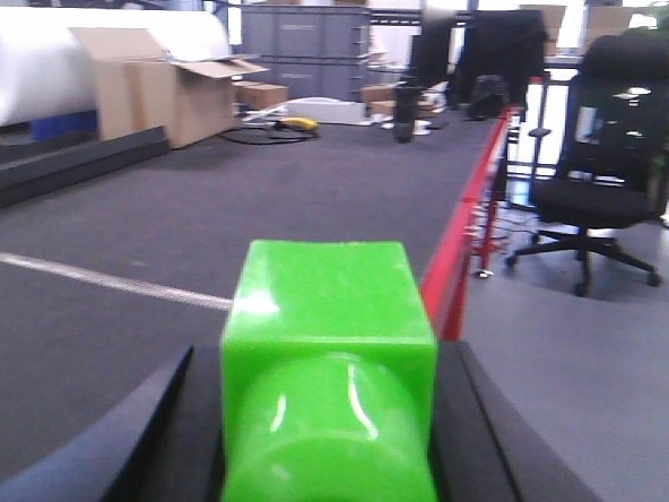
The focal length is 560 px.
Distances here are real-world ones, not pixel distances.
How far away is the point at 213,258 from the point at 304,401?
801mm

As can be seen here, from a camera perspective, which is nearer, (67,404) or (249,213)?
(67,404)

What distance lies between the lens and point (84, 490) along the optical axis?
2.83 inches

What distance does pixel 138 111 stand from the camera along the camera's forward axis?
58.85 inches

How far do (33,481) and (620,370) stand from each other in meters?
2.736

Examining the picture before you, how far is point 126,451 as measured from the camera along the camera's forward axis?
8.1 centimetres

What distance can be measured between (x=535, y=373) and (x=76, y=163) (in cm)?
199.4

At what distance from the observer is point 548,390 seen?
2337mm

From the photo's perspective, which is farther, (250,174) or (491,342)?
(491,342)

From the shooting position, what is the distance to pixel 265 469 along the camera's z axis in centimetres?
7.7

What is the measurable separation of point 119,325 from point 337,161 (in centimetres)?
91.2

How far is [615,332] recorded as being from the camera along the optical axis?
2.738 m

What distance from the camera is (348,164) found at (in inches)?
57.97

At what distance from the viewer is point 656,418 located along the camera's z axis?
218.2 centimetres

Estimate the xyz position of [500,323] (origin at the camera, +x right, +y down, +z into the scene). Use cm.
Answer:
(81.0, 35.6, 281.0)

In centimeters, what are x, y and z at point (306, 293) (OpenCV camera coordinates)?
(-0.5, 0.8, 10.2)

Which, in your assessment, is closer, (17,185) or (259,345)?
(259,345)

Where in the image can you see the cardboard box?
[151, 92]
